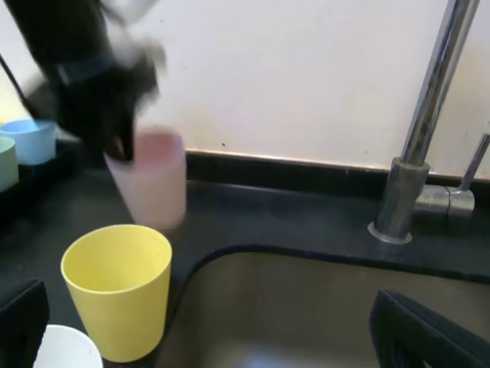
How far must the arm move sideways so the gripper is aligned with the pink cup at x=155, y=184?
0.060 meters left.
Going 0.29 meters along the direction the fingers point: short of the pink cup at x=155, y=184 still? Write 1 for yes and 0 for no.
0
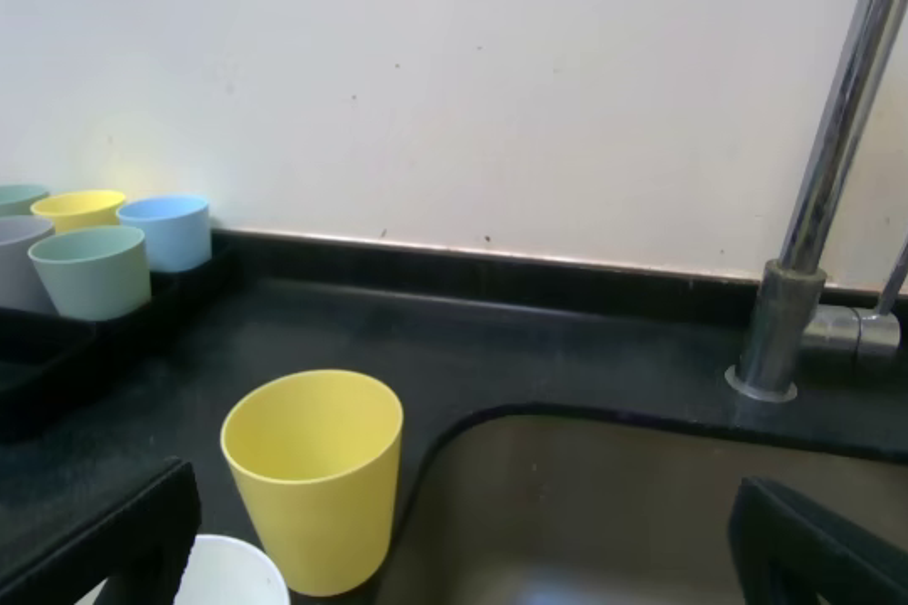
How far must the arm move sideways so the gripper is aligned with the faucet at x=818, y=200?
0.205 meters right.
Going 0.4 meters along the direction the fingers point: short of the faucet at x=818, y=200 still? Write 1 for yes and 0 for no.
0
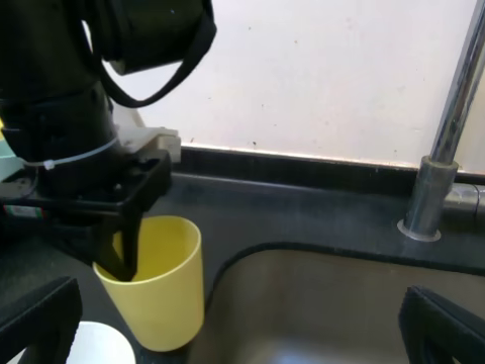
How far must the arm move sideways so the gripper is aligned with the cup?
0.054 meters left.
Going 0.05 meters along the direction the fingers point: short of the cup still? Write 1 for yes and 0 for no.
1
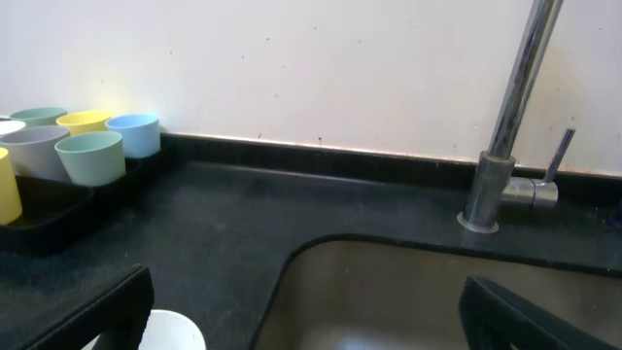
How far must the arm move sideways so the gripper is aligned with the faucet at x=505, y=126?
0.203 meters right.
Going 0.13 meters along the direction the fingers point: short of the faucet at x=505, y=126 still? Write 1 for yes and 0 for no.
1
